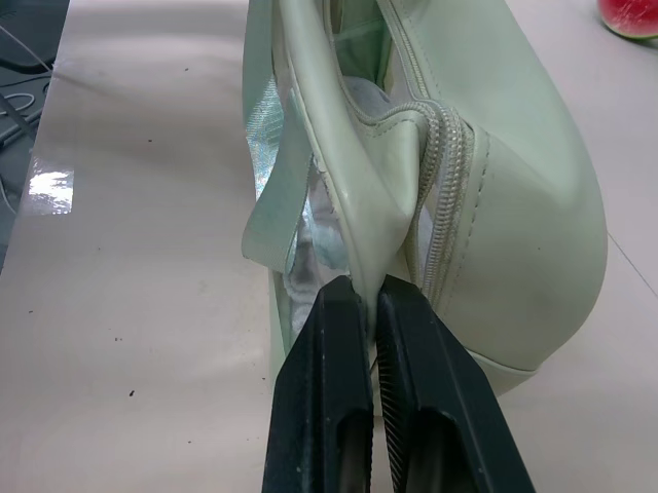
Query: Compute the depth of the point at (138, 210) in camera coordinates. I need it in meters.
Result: 0.249 m
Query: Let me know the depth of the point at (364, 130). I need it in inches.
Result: 3.9 in
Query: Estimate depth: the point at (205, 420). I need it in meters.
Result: 0.182 m
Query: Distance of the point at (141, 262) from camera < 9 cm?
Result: No
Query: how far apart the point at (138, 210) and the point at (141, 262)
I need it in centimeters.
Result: 4.0 cm
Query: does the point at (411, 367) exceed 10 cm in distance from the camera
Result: No
